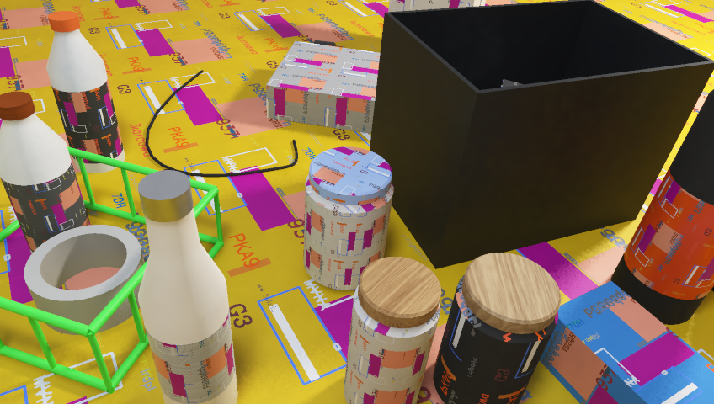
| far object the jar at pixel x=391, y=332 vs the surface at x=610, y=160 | The surface at x=610, y=160 |
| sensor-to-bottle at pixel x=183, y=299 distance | 35.8 centimetres |
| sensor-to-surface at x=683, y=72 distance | 56.8 centimetres |
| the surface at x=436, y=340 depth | 53.9 centimetres |
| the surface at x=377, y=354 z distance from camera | 40.2 centimetres |
